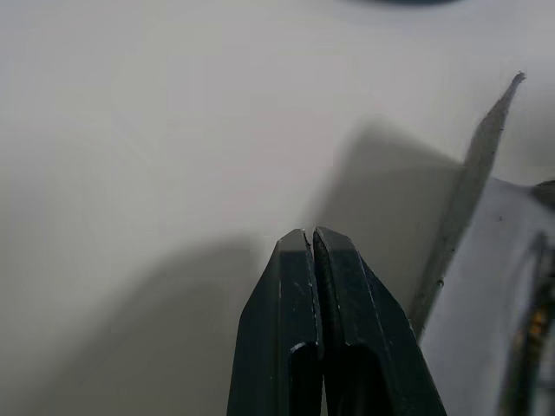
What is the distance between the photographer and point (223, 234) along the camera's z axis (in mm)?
118

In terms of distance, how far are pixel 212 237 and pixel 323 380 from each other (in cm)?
6.5

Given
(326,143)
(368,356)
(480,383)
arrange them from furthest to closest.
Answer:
1. (326,143)
2. (480,383)
3. (368,356)

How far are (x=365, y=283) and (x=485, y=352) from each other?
6.4cm

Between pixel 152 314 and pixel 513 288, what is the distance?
123 millimetres

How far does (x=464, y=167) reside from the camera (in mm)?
150

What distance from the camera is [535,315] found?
0.116m

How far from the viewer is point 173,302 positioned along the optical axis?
104 mm

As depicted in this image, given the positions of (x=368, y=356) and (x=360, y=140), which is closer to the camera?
(x=368, y=356)

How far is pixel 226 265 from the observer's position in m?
0.112

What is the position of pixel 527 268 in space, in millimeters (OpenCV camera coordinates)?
(94, 22, 128)

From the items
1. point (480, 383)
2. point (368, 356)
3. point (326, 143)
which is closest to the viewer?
point (368, 356)

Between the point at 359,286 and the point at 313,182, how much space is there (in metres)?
0.072

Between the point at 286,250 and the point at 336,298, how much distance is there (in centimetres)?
1.9

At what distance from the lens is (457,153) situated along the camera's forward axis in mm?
153

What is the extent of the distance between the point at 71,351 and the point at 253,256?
6.0cm

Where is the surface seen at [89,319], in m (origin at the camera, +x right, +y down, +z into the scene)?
(-0.056, 0.033, 0.101)

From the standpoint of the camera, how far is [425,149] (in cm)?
15.2

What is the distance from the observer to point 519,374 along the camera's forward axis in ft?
0.335

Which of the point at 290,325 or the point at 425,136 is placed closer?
the point at 290,325

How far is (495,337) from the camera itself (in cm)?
10.6

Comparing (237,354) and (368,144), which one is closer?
(237,354)

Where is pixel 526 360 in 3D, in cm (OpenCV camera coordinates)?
(7.7, 4.7, 10.5)
